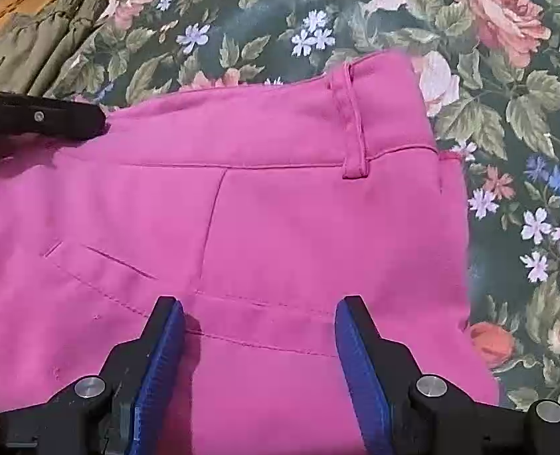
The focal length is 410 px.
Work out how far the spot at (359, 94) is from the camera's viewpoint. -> 15.8 centimetres.
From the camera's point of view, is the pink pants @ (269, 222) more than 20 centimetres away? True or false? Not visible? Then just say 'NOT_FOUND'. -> False.
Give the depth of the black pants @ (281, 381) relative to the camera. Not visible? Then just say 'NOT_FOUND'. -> NOT_FOUND
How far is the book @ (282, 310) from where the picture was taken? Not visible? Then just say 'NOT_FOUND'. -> NOT_FOUND
